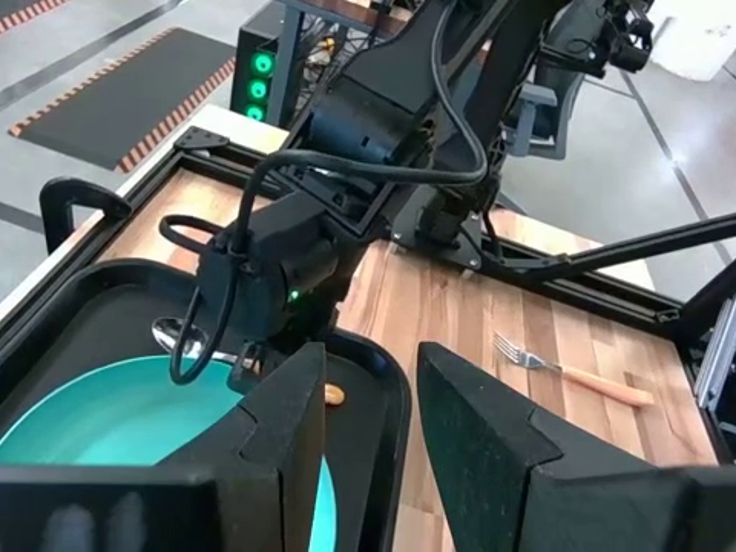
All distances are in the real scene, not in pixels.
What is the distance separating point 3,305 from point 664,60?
6.247 m

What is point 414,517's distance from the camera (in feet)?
1.414

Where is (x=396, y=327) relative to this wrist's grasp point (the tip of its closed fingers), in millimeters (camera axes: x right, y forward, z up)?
(30, 471, -40)

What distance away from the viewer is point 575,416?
568 millimetres

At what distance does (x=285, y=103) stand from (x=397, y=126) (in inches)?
70.24

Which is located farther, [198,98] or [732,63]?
[732,63]

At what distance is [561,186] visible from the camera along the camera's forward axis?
291.5 centimetres

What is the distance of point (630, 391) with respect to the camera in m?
0.614

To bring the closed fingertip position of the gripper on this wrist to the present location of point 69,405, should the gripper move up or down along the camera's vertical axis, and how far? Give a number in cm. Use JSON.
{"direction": "down", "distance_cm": 8.3}

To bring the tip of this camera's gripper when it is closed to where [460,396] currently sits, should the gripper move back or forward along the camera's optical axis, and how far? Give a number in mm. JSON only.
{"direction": "back", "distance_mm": 29}

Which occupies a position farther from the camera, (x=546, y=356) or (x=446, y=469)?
(x=546, y=356)

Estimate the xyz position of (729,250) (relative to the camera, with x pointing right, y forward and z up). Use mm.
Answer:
(1936, 2798, 136)

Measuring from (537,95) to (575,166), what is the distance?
4.973 feet

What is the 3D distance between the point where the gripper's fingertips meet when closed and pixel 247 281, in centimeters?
18.2

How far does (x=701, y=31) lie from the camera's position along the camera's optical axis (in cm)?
497.6

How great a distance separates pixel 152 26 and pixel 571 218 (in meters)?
2.619

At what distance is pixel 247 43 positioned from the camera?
202.0 centimetres

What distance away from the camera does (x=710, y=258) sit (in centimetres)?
268.0

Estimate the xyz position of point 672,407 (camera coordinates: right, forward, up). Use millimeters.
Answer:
(368, 626, -159)

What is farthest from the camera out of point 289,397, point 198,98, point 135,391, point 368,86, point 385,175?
point 198,98

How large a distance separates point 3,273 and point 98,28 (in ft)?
6.147

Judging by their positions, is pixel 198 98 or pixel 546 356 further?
pixel 198 98

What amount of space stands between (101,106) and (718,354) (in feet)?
7.856

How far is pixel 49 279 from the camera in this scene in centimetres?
46.4

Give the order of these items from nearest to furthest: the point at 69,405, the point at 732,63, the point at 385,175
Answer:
the point at 385,175 < the point at 69,405 < the point at 732,63

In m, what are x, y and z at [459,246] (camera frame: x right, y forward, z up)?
(0.122, 0.686, 0.041)

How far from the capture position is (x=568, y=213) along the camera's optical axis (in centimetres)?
272.0
